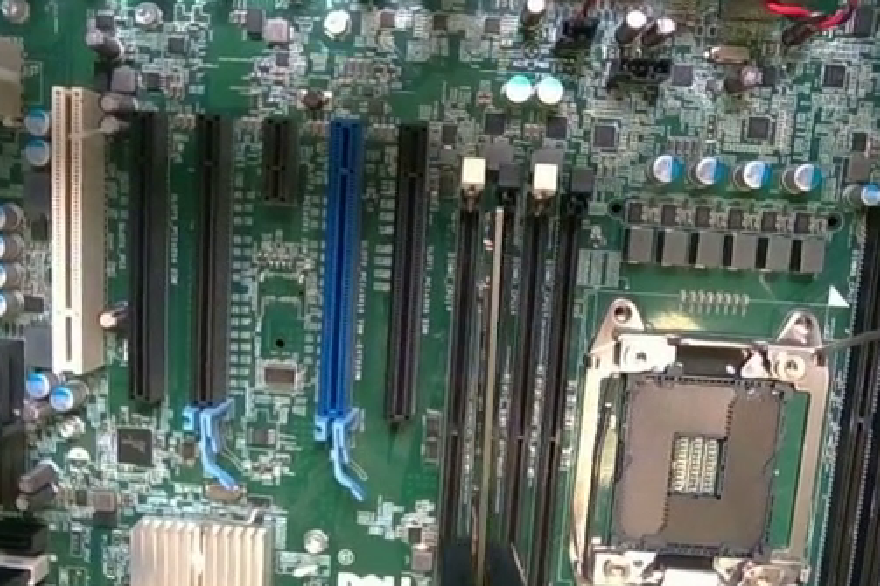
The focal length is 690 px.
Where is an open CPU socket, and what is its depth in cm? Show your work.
Position in the image: (705, 469)
Endpoints: (580, 460), (817, 476)
Span in the image = √((817 − 580)² + (476 − 460)²) = 238 px
True span ≈ 7.7 cm
Depth = focal length × true span / span in the image = 690 × 7.7 / 238 = 22.3 cm
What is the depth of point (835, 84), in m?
0.21
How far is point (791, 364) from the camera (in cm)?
21.3
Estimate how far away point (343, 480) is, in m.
0.21
